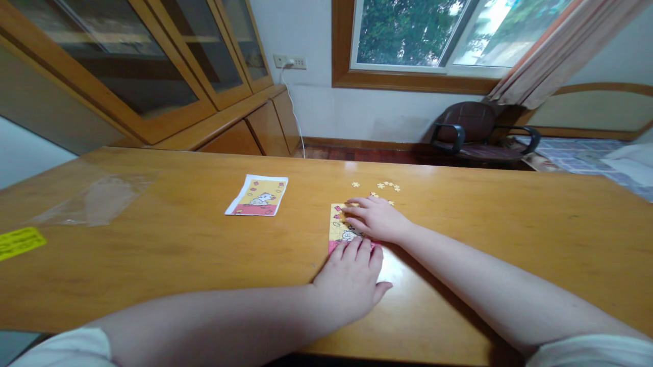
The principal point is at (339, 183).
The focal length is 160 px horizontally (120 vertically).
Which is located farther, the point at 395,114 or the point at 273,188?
the point at 395,114

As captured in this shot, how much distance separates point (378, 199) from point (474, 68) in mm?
1737

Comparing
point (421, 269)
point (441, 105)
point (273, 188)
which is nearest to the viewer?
point (421, 269)

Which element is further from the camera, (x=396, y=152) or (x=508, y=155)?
(x=396, y=152)

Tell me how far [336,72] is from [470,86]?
1076 mm

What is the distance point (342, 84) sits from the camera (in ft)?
4.302

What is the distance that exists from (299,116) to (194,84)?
96.5 centimetres

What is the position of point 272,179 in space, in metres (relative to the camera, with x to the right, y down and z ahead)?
(-0.182, -0.013, 0.432)

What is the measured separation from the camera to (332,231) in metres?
0.329

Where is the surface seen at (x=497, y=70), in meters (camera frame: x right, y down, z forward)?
(1.163, -1.102, 1.167)

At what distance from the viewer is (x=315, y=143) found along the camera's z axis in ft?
5.934

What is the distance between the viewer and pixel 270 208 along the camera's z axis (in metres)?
0.367

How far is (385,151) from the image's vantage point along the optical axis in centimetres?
190.3

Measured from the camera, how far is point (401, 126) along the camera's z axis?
1.583m

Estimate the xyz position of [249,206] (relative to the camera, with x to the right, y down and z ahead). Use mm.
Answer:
(-208, 72, 369)

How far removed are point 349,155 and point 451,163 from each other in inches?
41.40

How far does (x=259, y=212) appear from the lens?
1.167 ft

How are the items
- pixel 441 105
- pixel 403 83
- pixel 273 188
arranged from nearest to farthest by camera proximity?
pixel 273 188, pixel 403 83, pixel 441 105

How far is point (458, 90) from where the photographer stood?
1329mm

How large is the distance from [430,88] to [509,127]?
849mm

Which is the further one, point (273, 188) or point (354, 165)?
point (354, 165)

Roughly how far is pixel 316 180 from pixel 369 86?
1.405 m

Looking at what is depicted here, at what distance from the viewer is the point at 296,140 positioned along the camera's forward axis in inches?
65.91
